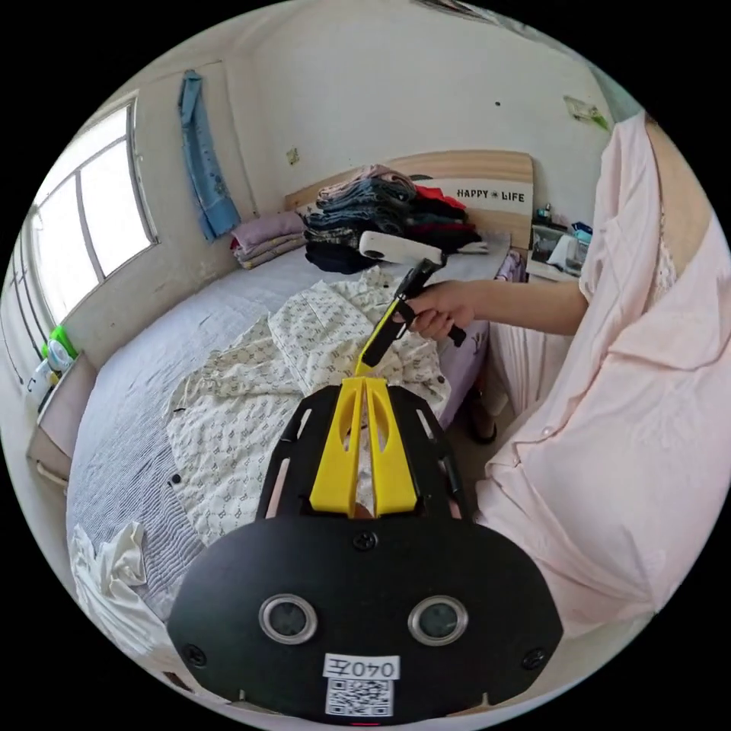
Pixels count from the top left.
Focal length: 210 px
Could you estimate how far the spot at (521, 250) is from the camera?
(a) 83.1 centimetres
(b) 46.0 centimetres

(a) 83.1 centimetres

Looking at this photo, what's the depth of the spot at (212, 264)?
(a) 149.3 centimetres
(b) 59.3 centimetres
(c) 94.1 centimetres

(a) 149.3 centimetres

is the camera less than 10 centimetres away from the spot at (209, 518)
(a) No
(b) Yes

(a) No

If I drew a straight line from the spot at (209, 518) to the spot at (522, 204), how long would it be?
(a) 150.8 centimetres
(b) 85.9 centimetres
(c) 464.7 centimetres
(d) 264.7 centimetres

(a) 150.8 centimetres

Find the distance between the spot at (207, 246) and the camera.
(a) 138.9 centimetres
(b) 251.0 centimetres

(a) 138.9 centimetres

Please give distance of the spot at (212, 264) from the spot at (301, 381).
(a) 306.1 centimetres
(b) 471.7 centimetres
(c) 726.7 centimetres
(d) 198.7 centimetres

(d) 198.7 centimetres

